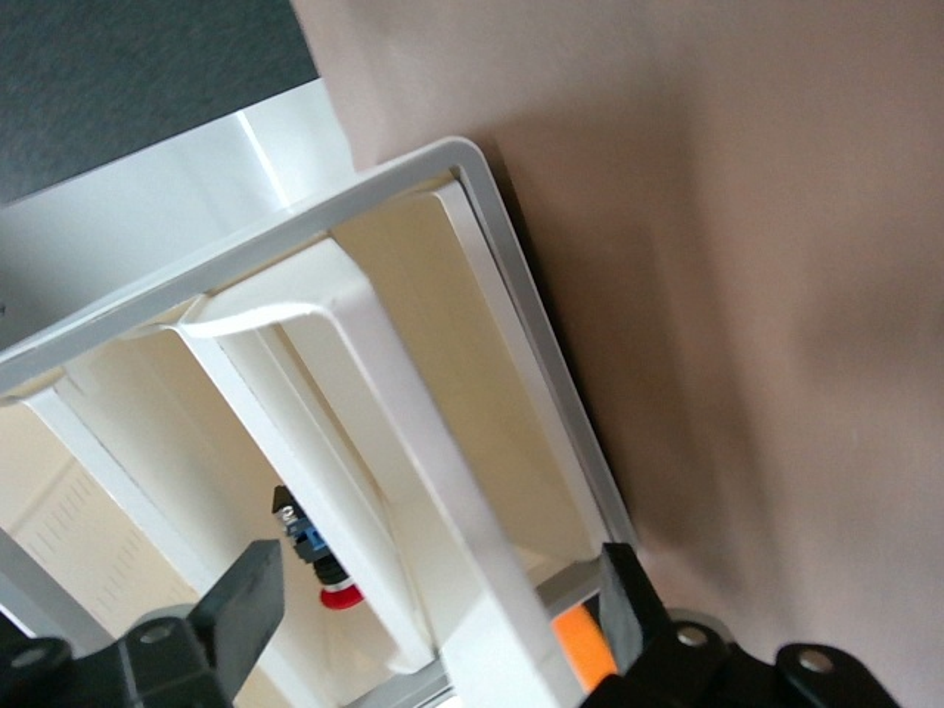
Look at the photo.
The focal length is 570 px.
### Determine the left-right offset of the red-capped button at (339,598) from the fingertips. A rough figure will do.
left by 7 cm

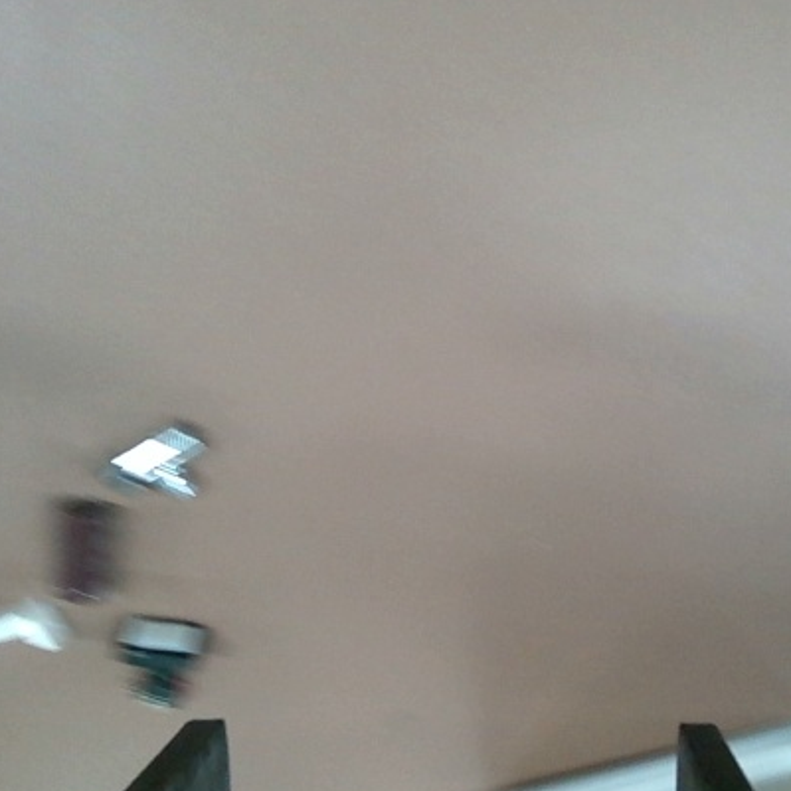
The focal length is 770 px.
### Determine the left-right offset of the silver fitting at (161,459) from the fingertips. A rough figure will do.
left by 20 cm

